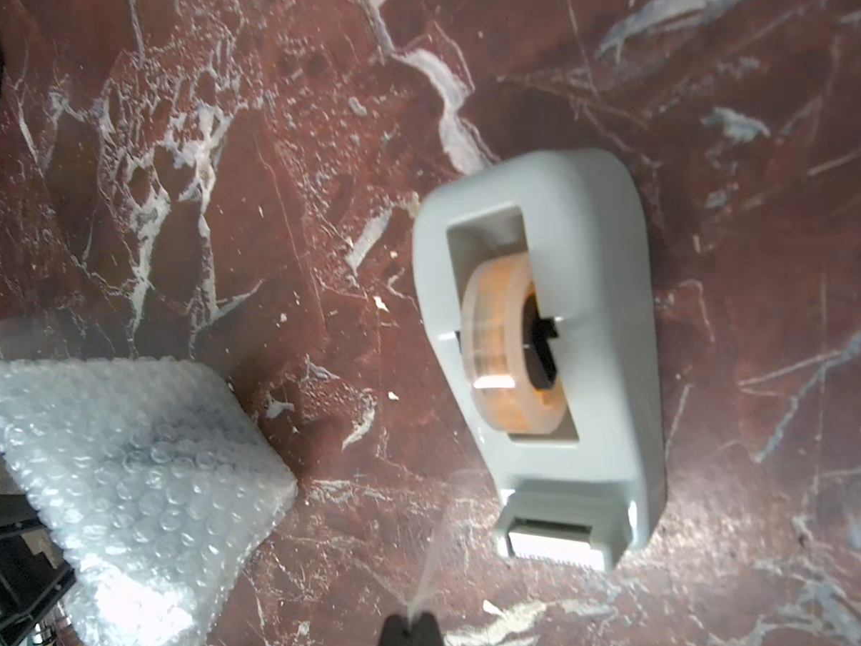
With respect to the bubble wrap located at column 154, row 479, what is the relative position of the smooth grey-white plastic tape dispenser located at column 530, row 237 along the camera's left/right, up/down and forward/back axes?
A) 5.6 inches left, 3.1 inches up, 3.3 inches back
B) 5.6 inches right, 3.1 inches down, 3.3 inches back
C) 5.6 inches right, 3.1 inches up, 3.3 inches back
D) 5.6 inches left, 3.1 inches down, 3.3 inches back
C)
Is the smooth grey-white plastic tape dispenser narrower than a width of 1 inch?
A) No
B) Yes
A)
